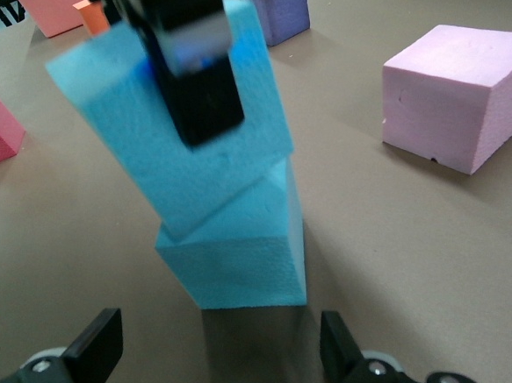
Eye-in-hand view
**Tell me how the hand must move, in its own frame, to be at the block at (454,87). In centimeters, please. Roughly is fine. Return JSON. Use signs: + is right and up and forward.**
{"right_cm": 12, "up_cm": 12, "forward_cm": 3}

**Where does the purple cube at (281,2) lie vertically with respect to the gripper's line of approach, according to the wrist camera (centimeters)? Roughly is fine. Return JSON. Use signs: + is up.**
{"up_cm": 26}

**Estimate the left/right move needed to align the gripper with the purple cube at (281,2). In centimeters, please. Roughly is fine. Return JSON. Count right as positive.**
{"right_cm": 5}

